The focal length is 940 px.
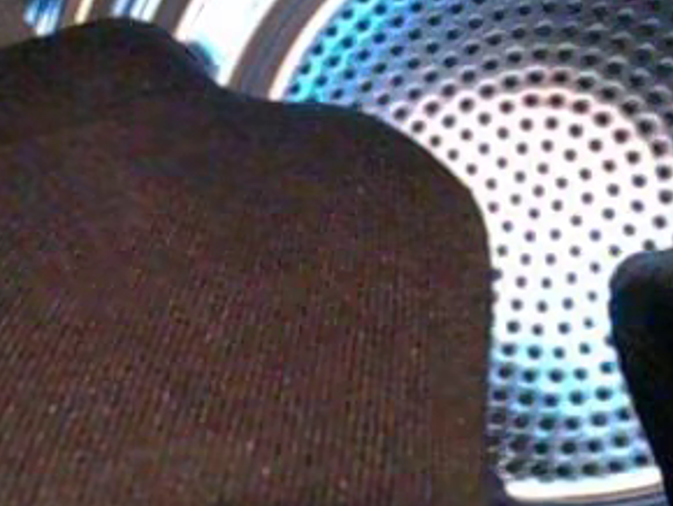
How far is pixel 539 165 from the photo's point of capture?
1.704 ft

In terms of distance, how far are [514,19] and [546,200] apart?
9.9cm

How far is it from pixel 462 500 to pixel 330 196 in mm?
28

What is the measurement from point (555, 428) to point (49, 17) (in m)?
0.34

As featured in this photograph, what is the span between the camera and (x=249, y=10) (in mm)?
529

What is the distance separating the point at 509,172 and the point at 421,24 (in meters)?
0.10

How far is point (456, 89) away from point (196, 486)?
0.48 m

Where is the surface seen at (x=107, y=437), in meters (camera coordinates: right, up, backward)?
(-0.016, -0.013, -0.062)

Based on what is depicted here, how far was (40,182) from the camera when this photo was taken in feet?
0.26

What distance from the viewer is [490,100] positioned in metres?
0.52

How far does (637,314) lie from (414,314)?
0.114 feet

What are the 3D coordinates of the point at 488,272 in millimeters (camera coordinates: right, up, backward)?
(12, -2, -80)

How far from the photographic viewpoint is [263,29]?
0.53m

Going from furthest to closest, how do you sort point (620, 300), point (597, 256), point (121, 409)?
point (597, 256) > point (620, 300) > point (121, 409)

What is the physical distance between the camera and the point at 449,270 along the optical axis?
0.254 ft

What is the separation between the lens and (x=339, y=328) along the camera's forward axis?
71 millimetres

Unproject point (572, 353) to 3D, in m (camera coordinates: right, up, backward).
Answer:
(0.121, -0.053, -0.508)

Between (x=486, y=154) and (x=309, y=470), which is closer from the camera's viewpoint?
(x=309, y=470)

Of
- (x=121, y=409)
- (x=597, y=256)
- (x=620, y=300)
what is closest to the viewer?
(x=121, y=409)

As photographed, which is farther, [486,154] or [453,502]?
[486,154]

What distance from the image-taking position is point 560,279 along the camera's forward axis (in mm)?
514

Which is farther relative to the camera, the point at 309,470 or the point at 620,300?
the point at 620,300

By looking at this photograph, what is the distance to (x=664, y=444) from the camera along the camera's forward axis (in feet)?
0.31
